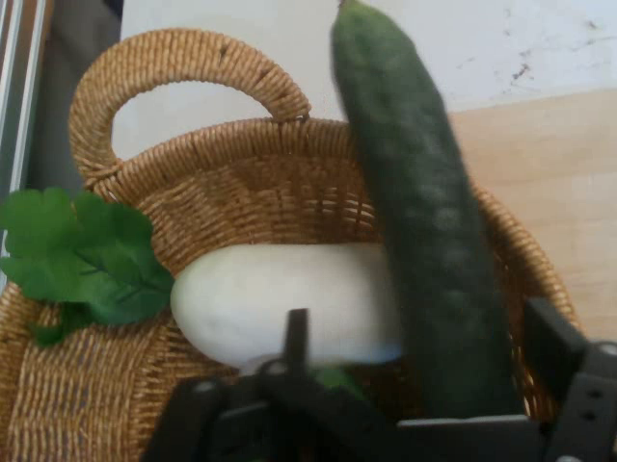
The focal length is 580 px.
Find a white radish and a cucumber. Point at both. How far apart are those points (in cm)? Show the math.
White radish: at (234, 295), depth ≈ 25.3 cm
Cucumber: at (453, 313), depth ≈ 18.0 cm
Offset in the image plane ≈ 7.7 cm
Depth offset = 25.3 - 18.0 = 7.3 cm
Distance = sqrt(offset in the image plane^2 + depth offset^2) = sqrt(7.7^2 + 7.3^2) = 10.6 cm
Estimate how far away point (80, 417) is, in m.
0.297
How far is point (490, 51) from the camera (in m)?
0.344
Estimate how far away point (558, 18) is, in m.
0.340
